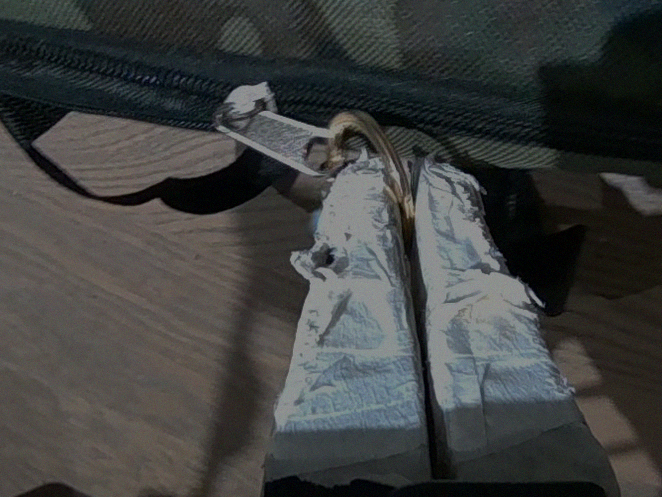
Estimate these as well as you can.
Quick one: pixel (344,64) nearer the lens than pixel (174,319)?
yep

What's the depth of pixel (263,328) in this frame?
approx. 36.4 centimeters

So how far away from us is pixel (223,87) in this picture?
approx. 14.5 centimeters

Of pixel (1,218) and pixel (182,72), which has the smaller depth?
pixel (182,72)

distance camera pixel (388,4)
approx. 12.5 centimeters

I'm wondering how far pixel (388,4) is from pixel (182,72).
approx. 5.1 centimeters

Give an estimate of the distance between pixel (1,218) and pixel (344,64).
approx. 36.0 centimeters

